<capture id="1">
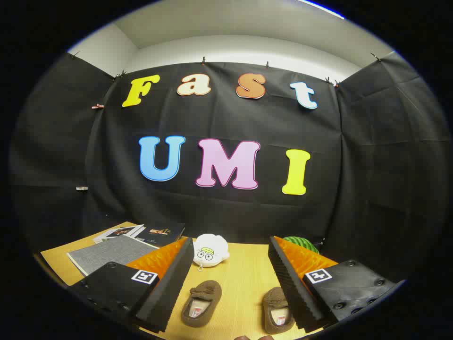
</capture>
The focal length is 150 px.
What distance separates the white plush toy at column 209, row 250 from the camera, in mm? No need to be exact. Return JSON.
{"result_mm": 524}
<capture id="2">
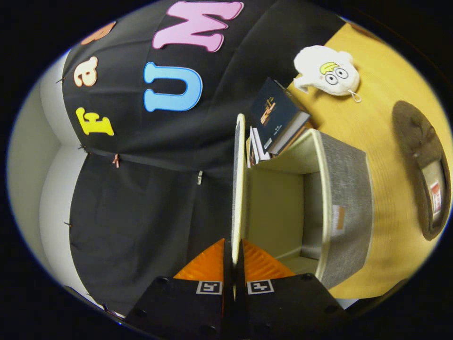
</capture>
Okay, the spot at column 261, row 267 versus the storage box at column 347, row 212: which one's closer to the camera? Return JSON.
{"result": "spot at column 261, row 267"}
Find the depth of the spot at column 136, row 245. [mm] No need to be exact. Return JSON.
{"result_mm": 748}
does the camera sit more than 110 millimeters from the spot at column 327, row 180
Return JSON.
{"result": true}
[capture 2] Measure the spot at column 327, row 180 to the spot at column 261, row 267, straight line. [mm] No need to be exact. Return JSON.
{"result_mm": 119}
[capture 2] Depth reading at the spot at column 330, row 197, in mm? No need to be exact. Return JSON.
{"result_mm": 131}
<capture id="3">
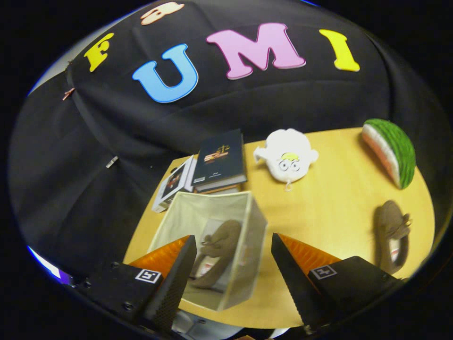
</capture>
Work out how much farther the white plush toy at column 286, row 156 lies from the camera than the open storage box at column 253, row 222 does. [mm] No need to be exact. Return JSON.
{"result_mm": 138}
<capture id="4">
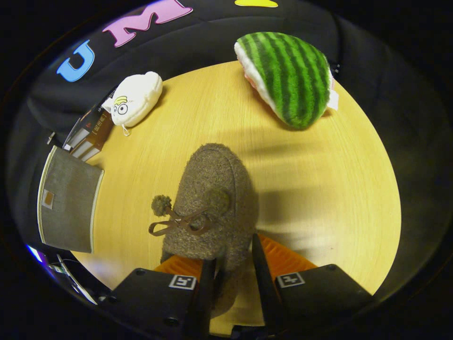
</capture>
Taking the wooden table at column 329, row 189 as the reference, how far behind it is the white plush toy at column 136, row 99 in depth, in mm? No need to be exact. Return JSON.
{"result_mm": 144}
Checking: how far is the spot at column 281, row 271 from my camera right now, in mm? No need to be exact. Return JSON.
{"result_mm": 71}
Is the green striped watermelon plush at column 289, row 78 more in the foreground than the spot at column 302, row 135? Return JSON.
{"result": true}
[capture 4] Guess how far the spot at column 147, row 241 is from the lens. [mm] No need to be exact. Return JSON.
{"result_mm": 202}
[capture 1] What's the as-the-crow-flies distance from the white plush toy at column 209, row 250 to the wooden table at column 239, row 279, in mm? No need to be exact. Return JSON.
{"result_mm": 177}
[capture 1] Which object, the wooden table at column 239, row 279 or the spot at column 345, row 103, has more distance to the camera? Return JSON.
{"result": "spot at column 345, row 103"}
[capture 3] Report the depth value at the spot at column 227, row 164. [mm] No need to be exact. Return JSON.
{"result_mm": 446}
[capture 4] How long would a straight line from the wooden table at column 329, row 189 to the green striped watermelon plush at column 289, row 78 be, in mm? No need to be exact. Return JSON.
{"result_mm": 167}
